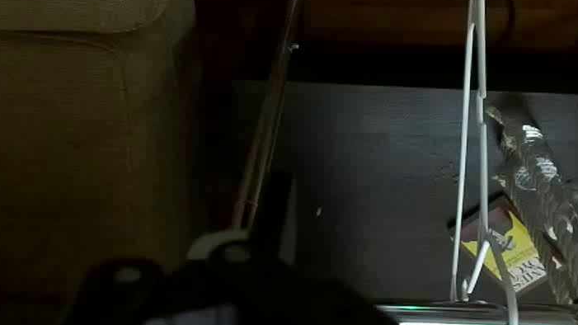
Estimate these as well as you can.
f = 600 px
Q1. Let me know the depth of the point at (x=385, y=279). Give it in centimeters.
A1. 98 centimeters

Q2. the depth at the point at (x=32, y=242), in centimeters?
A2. 106 centimeters

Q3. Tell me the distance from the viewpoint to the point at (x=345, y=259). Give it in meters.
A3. 0.97 meters

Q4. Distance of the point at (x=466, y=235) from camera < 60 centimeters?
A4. no

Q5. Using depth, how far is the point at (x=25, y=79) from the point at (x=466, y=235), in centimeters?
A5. 68 centimeters

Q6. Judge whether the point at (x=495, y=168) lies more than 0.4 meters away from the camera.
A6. yes

